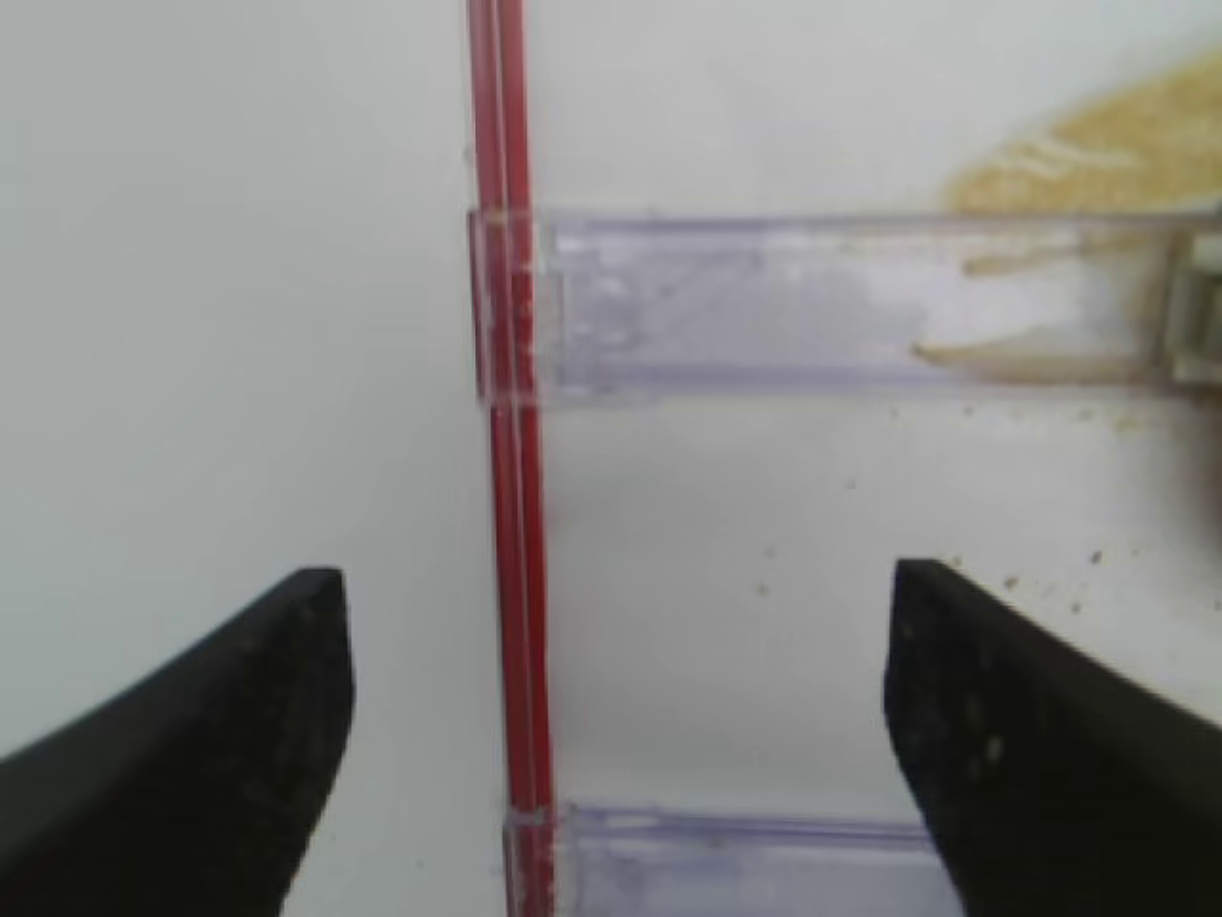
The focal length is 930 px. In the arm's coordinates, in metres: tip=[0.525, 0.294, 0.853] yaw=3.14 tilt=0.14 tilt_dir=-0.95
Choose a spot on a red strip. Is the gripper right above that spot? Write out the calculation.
Red strip: pixel (510, 461)
Spot straight below the gripper: (644, 445)
Offset right in the picture: about -0.029 m
Offset up in the picture: about -0.004 m
Picture right, in the arm's axes = (cos(yaw), sin(yaw)) = (cos(3.14), sin(3.14)) = (-1.000, 0.002)
Picture up, in the arm's axes = (-sin(yaw), cos(yaw)) = (-0.002, -1.000)
Move = offset right * picture right + offset up * picture up = -0.029 * (-1.000, 0.002) + (-0.004) * (-0.002, -1.000) = (0.029, 0.004) m
New position = tip + move = (0.525, 0.294) + (0.029, 0.004) = (0.554, 0.298) m
Distance to move = sqrt(0.029^2 + 0.004^2) = 0.029 m
Lined up (within 0.02 m)? 0.029 >= 0.02, so no
